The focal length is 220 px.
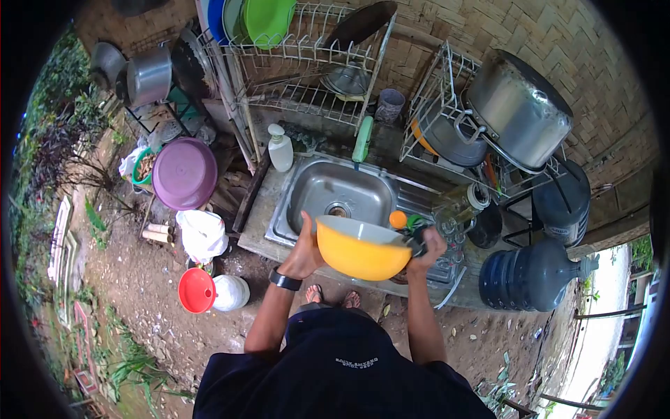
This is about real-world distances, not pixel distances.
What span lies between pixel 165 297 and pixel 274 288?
1.894m

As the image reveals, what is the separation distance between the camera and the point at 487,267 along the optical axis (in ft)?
2.358

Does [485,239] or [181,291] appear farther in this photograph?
[181,291]

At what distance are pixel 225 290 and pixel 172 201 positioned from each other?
25.63 inches

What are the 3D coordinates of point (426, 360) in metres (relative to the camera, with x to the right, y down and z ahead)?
(0.184, 0.303, 0.347)

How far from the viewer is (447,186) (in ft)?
2.816

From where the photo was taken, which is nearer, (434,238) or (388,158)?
(434,238)

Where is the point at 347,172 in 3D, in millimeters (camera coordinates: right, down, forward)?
(38, -190, 942)

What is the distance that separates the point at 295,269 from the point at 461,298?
70.2cm

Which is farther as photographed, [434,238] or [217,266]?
[217,266]

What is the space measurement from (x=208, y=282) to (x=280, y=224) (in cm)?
67.5

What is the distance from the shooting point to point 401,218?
762mm

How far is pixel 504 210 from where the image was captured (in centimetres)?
83.8

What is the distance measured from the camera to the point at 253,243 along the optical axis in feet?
2.410

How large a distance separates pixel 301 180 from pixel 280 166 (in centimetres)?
10.6

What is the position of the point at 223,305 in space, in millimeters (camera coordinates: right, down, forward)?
(-721, 565, 1118)

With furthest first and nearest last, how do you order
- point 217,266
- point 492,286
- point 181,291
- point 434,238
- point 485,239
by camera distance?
point 217,266 > point 181,291 > point 485,239 > point 492,286 > point 434,238

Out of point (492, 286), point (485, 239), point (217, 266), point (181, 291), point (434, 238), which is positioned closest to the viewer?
point (434, 238)

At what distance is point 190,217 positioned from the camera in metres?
1.049

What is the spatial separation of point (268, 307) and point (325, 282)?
103.7 centimetres

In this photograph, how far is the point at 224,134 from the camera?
1126 millimetres

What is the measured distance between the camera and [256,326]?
358mm

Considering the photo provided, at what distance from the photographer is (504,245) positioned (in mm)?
778
